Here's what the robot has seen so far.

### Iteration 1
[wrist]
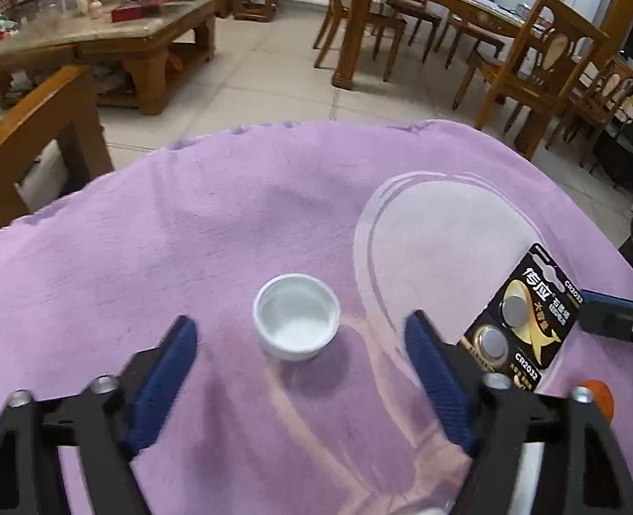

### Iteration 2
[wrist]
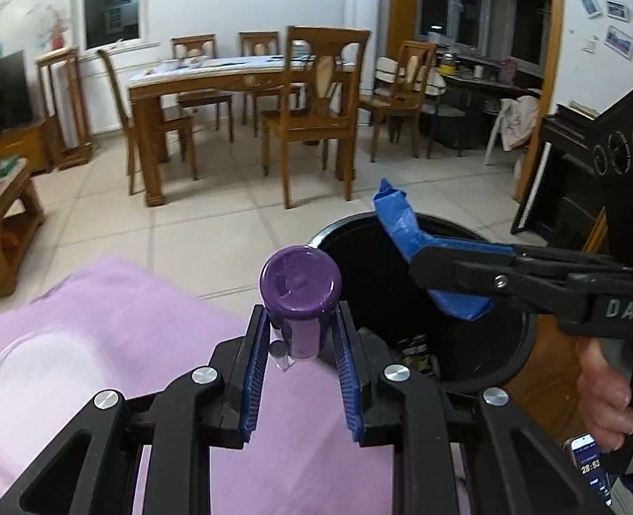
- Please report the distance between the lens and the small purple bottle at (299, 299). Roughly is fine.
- The depth is 10 centimetres.
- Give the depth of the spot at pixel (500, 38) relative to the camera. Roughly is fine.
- Approximately 363 centimetres.
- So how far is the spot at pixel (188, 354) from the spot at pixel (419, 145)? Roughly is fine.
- Roughly 324 centimetres in a straight line.
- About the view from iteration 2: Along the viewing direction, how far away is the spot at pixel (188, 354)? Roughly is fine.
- 26 centimetres, roughly.
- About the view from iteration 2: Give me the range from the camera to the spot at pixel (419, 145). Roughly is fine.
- I'd estimate 304 centimetres.
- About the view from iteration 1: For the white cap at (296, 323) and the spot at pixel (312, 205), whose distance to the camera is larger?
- Farther: the spot at pixel (312, 205)
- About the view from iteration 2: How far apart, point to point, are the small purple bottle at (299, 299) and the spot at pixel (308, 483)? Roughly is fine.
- 16 centimetres
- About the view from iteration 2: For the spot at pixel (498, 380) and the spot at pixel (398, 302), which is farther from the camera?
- It's the spot at pixel (398, 302).
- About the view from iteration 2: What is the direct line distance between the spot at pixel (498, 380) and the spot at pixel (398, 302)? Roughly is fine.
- It's about 29 centimetres.
